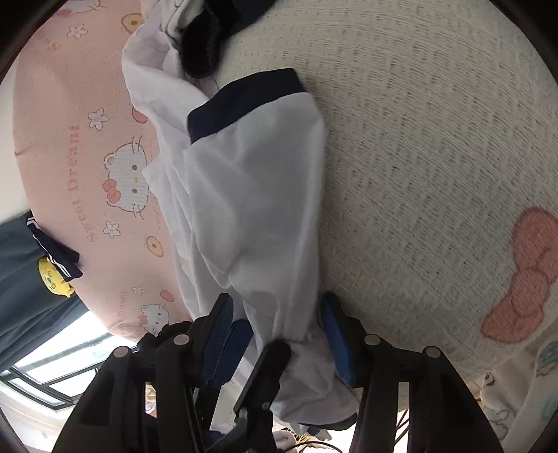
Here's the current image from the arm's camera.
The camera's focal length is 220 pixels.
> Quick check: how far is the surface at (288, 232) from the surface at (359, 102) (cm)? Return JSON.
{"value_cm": 6.6}
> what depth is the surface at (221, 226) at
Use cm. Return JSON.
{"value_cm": 10.5}
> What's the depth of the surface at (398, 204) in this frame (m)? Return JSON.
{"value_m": 0.068}
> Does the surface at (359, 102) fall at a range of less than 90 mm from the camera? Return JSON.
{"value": true}
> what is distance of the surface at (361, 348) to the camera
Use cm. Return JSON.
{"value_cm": 7.4}
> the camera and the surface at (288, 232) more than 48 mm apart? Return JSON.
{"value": true}
